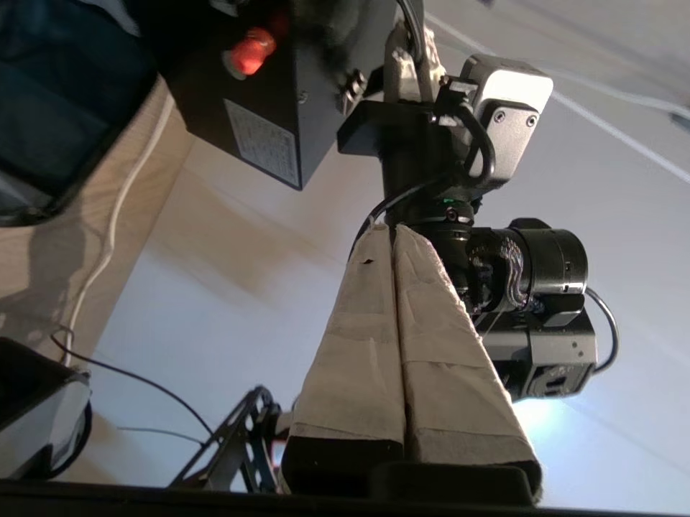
the point at column 277, row 222 or the point at column 52, row 69 in front	point at column 52, row 69
the point at column 381, row 116 depth estimate (m)	0.314
the point at column 6, row 103 camera depth (m)	0.413
range the point at column 277, row 222 to the point at column 381, row 116 (m)	0.657
d(the point at column 6, row 103, the point at column 159, row 327) (m)	0.642
real distance the point at column 663, row 183 to the point at column 254, row 235 (m)	0.769
depth of the point at column 254, row 235 (m)	0.955
the point at column 159, row 327 depth estimate (m)	0.983
